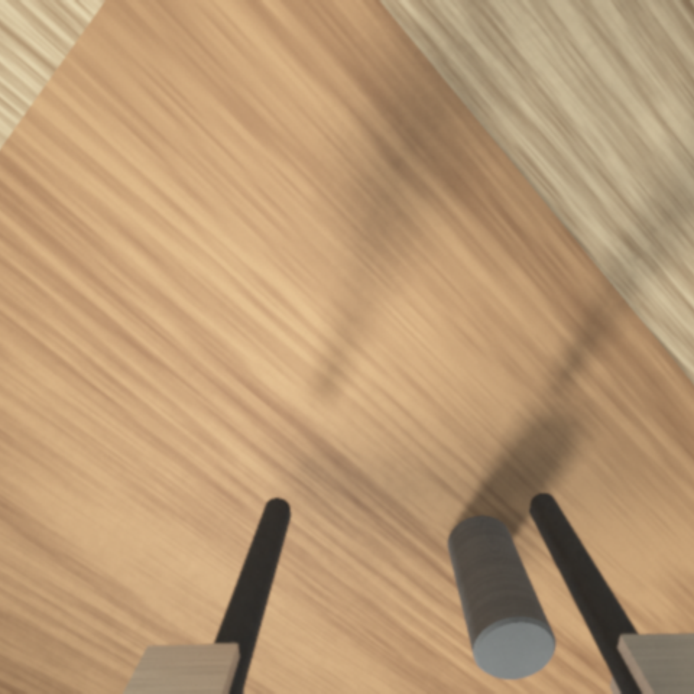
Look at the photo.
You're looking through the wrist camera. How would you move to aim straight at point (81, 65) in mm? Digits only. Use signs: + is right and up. (-95, +131)
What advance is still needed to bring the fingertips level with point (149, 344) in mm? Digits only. 28
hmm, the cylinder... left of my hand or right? right
